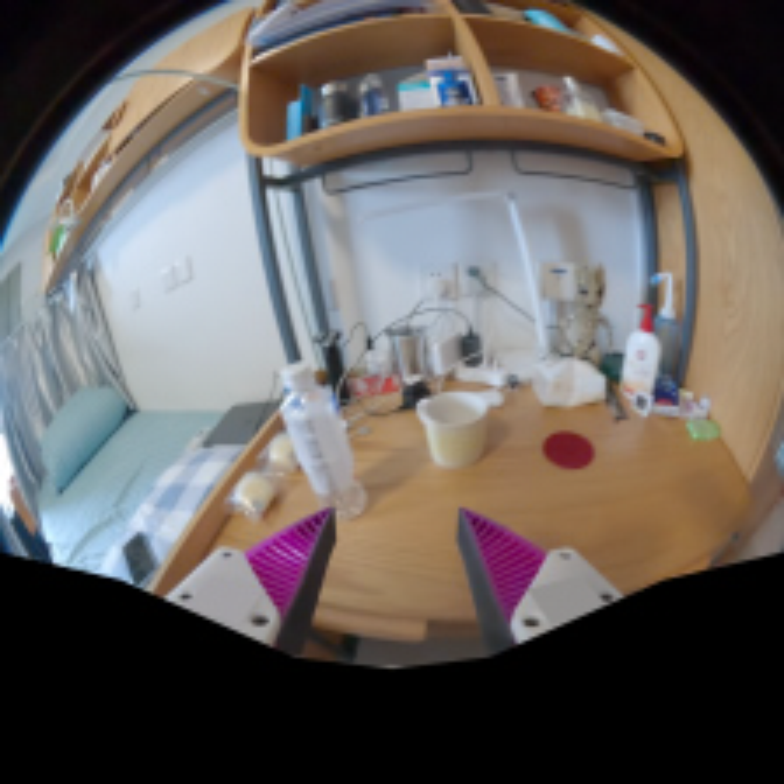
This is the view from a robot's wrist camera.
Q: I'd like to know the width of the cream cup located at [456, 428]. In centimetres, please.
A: 9.8 centimetres.
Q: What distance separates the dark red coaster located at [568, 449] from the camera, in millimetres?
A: 444 millimetres.
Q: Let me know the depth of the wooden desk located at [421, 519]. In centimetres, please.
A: 38.7 centimetres.
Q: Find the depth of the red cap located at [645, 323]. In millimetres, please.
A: 458 millimetres.
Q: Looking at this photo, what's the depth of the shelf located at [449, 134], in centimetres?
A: 37.2 centimetres.
